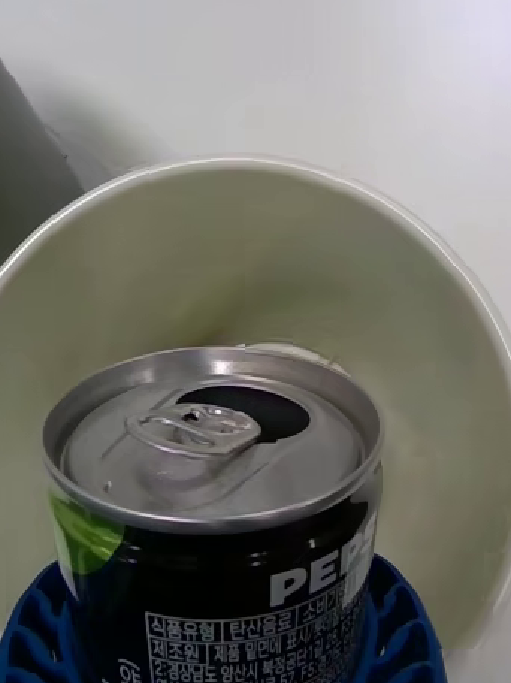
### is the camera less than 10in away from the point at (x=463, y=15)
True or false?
false

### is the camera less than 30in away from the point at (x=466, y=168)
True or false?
true

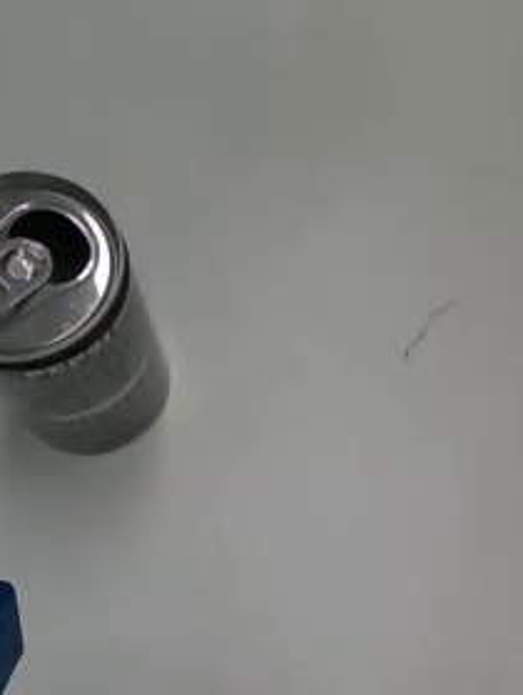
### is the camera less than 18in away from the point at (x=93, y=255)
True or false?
true

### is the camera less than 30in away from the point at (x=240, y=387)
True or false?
true

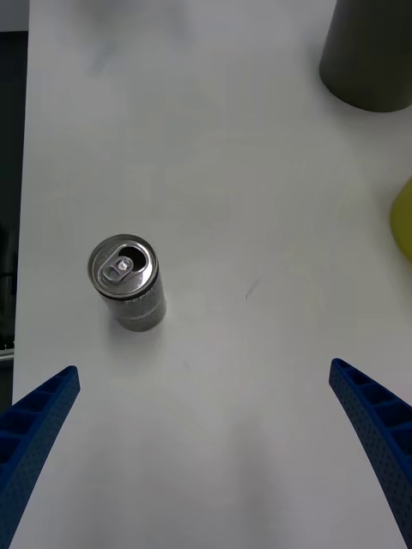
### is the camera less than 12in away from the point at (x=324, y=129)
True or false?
false

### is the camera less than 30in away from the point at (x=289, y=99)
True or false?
true

